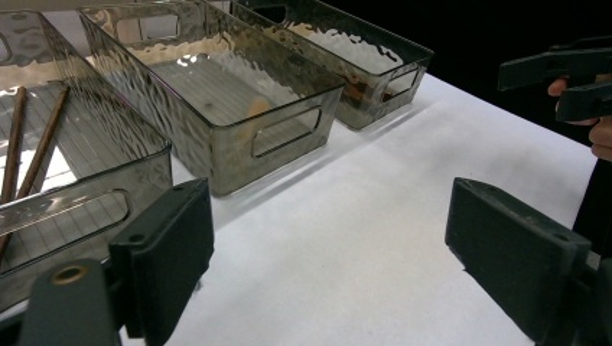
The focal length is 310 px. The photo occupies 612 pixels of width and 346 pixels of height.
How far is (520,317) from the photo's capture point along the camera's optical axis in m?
0.071

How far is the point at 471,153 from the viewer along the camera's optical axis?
1.312 feet

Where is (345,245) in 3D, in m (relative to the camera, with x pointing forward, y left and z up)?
(0.261, -0.033, -0.060)

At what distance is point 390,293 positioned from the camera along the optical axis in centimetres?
23.5

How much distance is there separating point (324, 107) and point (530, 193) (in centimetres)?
26.4

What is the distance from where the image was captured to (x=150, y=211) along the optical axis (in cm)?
7.9

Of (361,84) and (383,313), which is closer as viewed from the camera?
(383,313)

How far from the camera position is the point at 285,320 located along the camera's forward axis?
20.7 centimetres

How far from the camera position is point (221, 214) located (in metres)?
0.262

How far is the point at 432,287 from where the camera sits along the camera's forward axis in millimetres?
245

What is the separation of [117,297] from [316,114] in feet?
0.875

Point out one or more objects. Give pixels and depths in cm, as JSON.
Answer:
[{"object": "chopsticks", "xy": [41, 150], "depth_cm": 26.5}]

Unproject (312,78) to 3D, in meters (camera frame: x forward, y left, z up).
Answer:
(0.337, -0.007, 0.103)

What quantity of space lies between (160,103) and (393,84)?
26.5 cm

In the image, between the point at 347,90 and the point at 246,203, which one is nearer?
the point at 246,203

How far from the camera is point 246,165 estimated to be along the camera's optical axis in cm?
26.9

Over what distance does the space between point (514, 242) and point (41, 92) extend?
1.423 ft

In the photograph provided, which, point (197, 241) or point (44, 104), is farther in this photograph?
point (44, 104)
